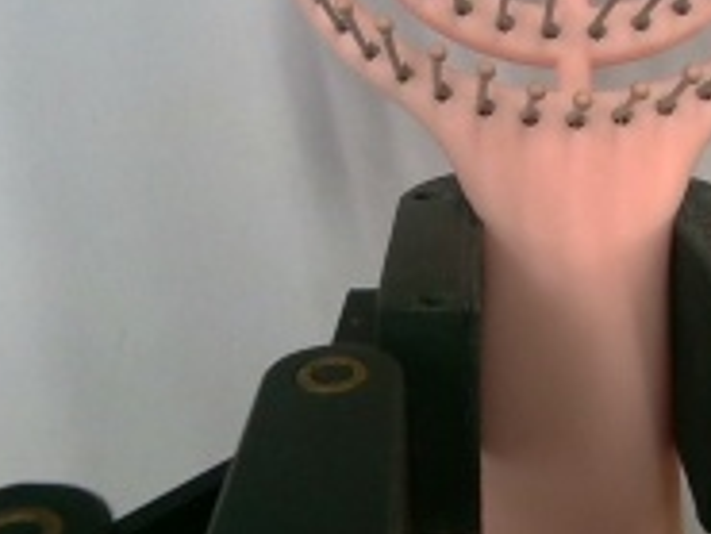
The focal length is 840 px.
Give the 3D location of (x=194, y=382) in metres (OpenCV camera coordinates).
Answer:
(-0.025, 0.019, 0.143)

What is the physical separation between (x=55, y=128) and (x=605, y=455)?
112mm

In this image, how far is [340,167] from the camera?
0.14m

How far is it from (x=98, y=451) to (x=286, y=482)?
90mm

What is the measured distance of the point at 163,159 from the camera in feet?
0.49

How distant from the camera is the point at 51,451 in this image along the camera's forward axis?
14.5 centimetres

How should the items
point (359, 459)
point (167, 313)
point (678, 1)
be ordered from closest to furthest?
1. point (359, 459)
2. point (678, 1)
3. point (167, 313)

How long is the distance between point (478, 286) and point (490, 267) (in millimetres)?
12

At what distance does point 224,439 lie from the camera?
0.459ft

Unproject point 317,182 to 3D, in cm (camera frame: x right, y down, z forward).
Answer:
(-0.6, -1.4, 14.5)

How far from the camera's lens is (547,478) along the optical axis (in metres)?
0.09

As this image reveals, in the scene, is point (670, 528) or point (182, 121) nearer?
point (670, 528)

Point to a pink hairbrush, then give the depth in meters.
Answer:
(566, 17), 0.090 meters

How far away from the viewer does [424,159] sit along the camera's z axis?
0.14 metres

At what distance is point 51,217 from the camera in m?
0.15

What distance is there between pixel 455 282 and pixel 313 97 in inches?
2.96

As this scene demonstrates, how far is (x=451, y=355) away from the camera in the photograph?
7.7 centimetres

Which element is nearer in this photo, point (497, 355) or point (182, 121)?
point (497, 355)
